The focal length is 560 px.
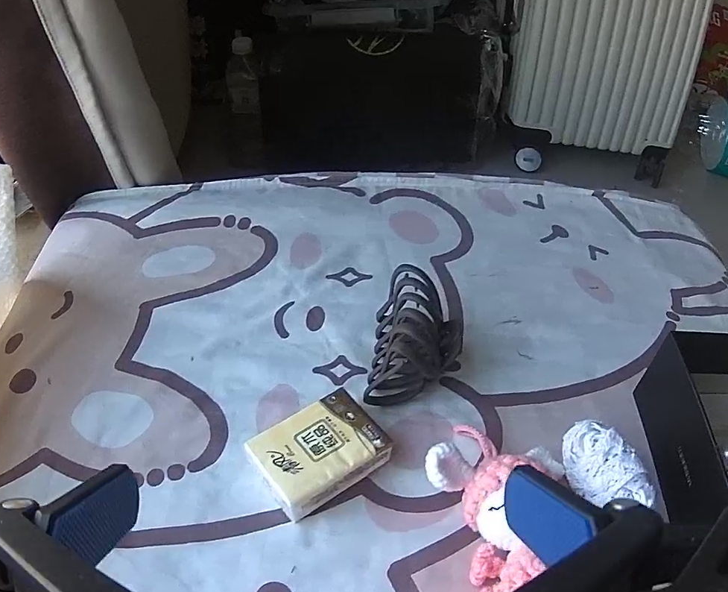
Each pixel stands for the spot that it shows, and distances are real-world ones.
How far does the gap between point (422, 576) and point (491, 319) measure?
0.720 feet

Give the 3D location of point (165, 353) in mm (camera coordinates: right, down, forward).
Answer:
(-150, 42, 401)

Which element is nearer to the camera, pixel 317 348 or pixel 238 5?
pixel 317 348

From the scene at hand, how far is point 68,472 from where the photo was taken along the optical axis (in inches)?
12.73

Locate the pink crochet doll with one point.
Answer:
(494, 530)

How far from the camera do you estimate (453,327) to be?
38.4 centimetres

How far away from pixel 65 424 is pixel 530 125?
867 mm

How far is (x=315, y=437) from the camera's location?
0.324m

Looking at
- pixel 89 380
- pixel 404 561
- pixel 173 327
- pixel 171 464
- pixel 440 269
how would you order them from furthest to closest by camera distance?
pixel 440 269, pixel 173 327, pixel 89 380, pixel 171 464, pixel 404 561

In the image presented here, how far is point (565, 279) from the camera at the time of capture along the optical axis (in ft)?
1.588

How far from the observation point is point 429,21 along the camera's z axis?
82.4 cm

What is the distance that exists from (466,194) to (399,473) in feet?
1.065

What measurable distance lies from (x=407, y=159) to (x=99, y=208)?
514 millimetres

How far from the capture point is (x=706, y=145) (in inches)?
41.50

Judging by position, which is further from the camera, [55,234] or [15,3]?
[55,234]

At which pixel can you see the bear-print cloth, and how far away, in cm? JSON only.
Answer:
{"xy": [189, 318], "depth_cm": 42.8}

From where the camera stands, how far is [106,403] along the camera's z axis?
365mm

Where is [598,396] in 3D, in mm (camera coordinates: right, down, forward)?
(178, 72, 388)

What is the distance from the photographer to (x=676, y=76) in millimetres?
840

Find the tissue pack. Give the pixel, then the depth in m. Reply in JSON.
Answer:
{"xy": [318, 455], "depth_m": 0.314}
